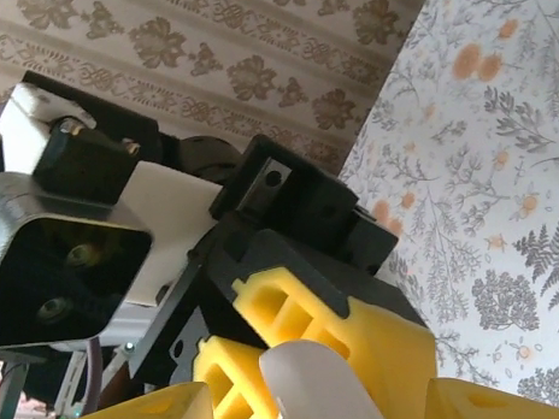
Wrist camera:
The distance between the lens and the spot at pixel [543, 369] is 33.3 cm.
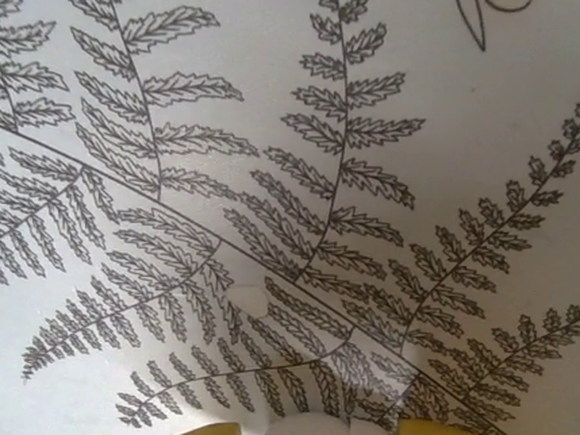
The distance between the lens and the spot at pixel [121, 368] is 10.0 cm.
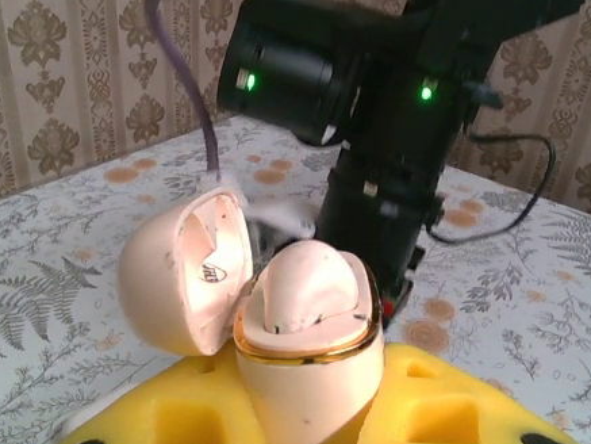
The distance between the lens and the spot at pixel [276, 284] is 7.7 cm.
